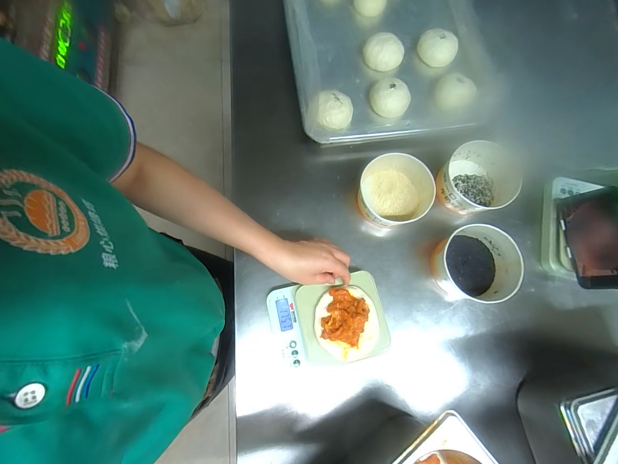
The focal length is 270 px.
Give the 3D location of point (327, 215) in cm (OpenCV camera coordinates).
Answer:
(3.7, -3.2, 52.7)

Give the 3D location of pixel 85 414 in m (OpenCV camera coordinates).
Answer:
(-0.132, 0.108, 0.161)

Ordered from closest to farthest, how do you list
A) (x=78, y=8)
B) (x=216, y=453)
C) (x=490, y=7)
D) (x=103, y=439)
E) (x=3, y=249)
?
(x=3, y=249)
(x=103, y=439)
(x=490, y=7)
(x=216, y=453)
(x=78, y=8)

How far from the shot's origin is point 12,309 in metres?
0.14

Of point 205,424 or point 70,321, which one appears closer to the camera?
point 70,321

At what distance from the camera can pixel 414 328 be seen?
48.8cm

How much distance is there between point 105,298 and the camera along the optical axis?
17.2 centimetres

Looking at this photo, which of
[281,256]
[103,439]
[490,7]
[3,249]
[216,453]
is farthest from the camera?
[216,453]

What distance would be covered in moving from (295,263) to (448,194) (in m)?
0.32

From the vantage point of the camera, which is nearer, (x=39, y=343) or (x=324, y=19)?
(x=39, y=343)

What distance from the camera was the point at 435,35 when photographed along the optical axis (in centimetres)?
57.3

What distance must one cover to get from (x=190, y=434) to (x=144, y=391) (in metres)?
1.19

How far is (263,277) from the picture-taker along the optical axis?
499mm

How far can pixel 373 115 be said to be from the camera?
1.890 ft

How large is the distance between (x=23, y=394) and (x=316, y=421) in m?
0.42

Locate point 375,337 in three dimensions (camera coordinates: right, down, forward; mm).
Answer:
(104, 166, 428)

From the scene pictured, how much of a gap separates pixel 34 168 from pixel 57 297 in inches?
3.28

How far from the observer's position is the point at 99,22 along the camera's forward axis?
135.2cm

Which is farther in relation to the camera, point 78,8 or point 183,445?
point 78,8

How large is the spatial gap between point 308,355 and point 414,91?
582mm

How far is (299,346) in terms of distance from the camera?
457 millimetres

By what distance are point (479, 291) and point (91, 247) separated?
1.826 feet

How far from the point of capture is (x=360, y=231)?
1.694 ft
